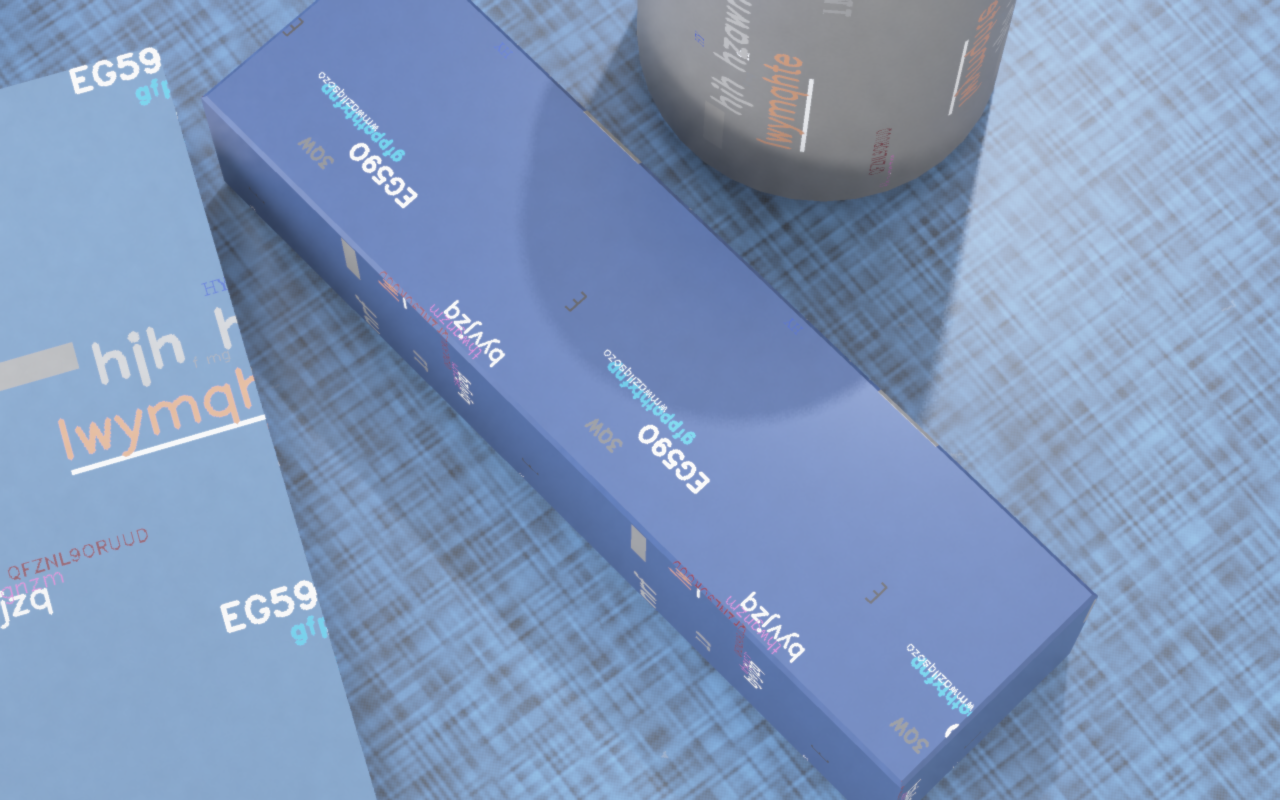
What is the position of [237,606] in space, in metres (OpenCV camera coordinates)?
(-0.068, 0.035, 0.565)

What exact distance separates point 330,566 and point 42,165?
8.8 centimetres

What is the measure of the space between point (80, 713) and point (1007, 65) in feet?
0.698

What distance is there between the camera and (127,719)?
1.833 feet

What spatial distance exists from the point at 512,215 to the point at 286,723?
9.6cm

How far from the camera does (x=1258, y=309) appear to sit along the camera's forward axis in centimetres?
61.4

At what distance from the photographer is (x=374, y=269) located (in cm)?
57.4

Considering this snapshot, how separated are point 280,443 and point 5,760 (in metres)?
0.082

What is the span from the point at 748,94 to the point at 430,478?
0.299 feet

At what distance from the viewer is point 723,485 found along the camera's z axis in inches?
22.08

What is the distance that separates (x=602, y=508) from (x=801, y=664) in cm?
4.5

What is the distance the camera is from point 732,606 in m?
0.554

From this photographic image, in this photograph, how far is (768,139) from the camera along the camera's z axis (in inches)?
23.29

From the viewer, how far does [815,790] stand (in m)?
0.583

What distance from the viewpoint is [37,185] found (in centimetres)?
59.1

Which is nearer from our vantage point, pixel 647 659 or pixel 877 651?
pixel 877 651

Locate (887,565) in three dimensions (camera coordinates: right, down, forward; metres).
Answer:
(0.041, 0.028, 0.556)

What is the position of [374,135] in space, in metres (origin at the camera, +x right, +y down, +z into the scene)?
(-0.046, -0.046, 0.582)

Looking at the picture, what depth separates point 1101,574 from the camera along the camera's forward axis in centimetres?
59.6
